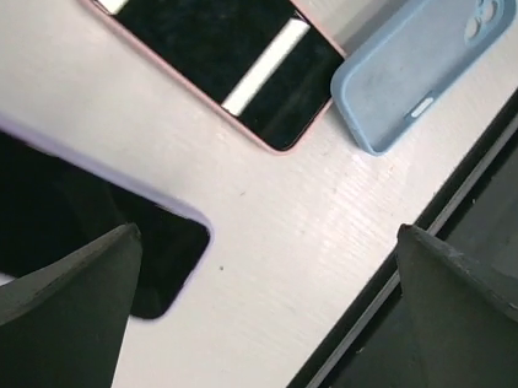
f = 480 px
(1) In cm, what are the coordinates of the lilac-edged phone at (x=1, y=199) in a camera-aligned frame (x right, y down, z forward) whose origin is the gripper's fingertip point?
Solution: (-13.1, -0.7, 8.4)
